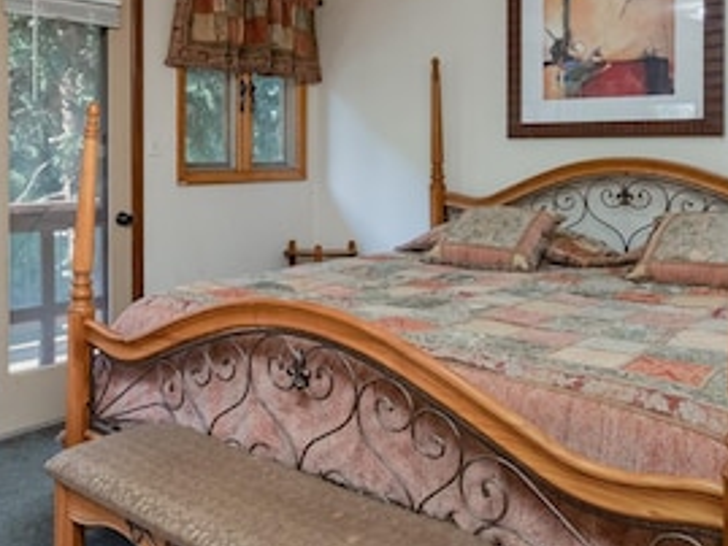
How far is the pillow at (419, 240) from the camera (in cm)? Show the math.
Opposite edges: (396, 252), (444, 226)
True size ≈ 26.0 cm
Apparent size = √((444 − 396)² + (252 − 226)²) = 55 px
Focal length ≈ 790 px
Distance = focal length × true size / apparent size = 790 × 26.0 / 55 = 373.5 cm
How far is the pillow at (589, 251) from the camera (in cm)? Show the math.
Opposite edges: (545, 244), (634, 262)
True size ≈ 39.7 cm
Apparent size = √((634 − 545)² + (262 − 244)²) = 91 px
Distance = focal length × true size / apparent size = 790 × 39.7 / 91 = 344.6 cm
